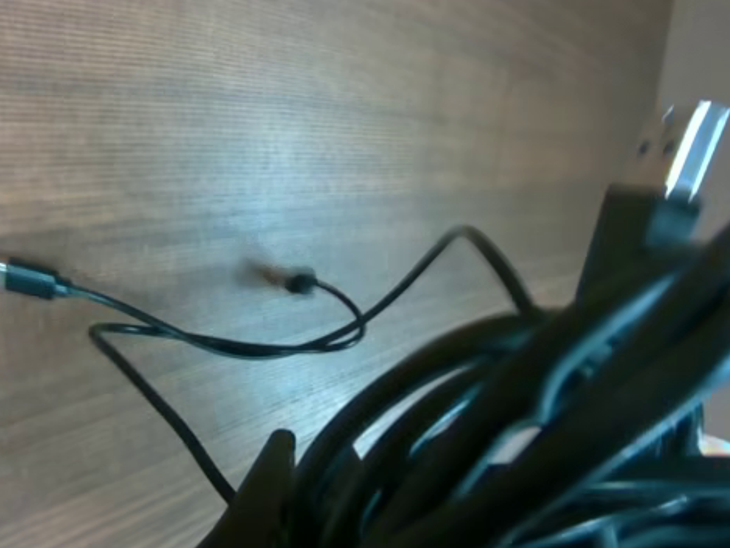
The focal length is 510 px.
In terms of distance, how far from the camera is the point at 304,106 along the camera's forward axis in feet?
0.903

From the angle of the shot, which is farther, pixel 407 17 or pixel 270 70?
pixel 407 17

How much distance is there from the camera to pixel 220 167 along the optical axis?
0.794ft

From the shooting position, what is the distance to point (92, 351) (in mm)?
210

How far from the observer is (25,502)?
200 millimetres

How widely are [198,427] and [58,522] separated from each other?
0.075m

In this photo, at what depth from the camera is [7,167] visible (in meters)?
0.173

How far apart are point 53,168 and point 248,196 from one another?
9.5 centimetres

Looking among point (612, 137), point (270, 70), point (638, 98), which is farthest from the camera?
point (638, 98)

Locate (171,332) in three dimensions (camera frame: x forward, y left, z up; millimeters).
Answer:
(239, 95, -29)

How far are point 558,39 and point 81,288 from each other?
47.3 centimetres

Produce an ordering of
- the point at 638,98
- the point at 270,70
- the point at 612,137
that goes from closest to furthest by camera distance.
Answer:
the point at 270,70 → the point at 612,137 → the point at 638,98

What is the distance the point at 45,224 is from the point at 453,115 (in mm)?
292

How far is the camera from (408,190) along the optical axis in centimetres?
36.1

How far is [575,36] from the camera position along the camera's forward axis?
0.519m

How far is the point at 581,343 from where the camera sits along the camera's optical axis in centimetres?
7.5

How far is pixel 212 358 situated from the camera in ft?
0.852

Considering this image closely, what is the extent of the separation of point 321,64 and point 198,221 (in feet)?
0.376

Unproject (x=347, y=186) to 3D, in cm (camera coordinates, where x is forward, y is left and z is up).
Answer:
(31.3, 1.1, 5.4)

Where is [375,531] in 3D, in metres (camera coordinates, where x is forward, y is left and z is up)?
(0.060, -0.001, -0.031)

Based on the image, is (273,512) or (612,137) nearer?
(273,512)

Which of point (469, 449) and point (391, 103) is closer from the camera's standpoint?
point (469, 449)

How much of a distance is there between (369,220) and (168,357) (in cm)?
15.7
